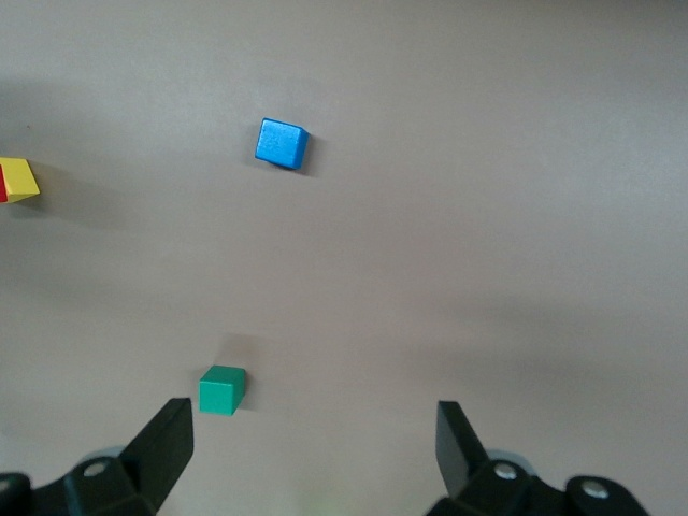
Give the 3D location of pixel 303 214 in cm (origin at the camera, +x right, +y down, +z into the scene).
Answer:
(-5.9, -6.2, 56.7)

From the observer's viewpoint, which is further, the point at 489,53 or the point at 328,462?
the point at 328,462

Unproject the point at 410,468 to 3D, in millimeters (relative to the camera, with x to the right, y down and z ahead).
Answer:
(96, 317, 629)

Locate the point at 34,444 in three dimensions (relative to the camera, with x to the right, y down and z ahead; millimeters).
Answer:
(-503, 298, 665)

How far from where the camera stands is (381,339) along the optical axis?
59.3cm

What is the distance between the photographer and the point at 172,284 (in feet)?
1.97

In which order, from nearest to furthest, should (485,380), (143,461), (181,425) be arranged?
(143,461) < (181,425) < (485,380)

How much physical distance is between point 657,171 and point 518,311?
0.812 ft

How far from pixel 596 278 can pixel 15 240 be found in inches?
32.41

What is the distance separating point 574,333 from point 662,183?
0.22m

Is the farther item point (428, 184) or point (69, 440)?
point (69, 440)

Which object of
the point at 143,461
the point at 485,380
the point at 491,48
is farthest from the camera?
the point at 485,380

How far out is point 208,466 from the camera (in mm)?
652

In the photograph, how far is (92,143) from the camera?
568mm

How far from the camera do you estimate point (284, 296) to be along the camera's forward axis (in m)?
0.59

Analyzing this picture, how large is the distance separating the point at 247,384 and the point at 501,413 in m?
0.38

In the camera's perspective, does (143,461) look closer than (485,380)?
Yes

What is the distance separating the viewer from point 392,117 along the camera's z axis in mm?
536

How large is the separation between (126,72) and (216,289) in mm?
314

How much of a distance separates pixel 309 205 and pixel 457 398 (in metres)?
0.35

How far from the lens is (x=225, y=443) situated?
0.64m

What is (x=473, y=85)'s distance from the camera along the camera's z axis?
522 millimetres

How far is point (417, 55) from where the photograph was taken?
1.705ft
